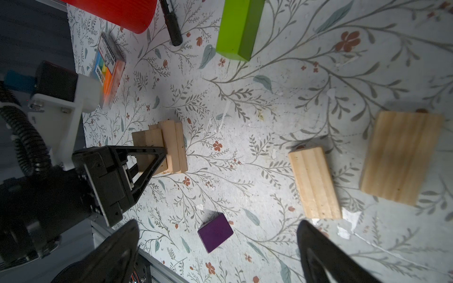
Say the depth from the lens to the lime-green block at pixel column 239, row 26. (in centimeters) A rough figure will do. 15 centimeters
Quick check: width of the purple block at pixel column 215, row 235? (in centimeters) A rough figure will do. 4 centimeters
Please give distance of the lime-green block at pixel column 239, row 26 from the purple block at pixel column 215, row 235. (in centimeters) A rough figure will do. 24 centimeters
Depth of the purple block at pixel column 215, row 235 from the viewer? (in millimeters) 216 millimeters
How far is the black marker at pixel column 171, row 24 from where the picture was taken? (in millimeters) 230 millimeters
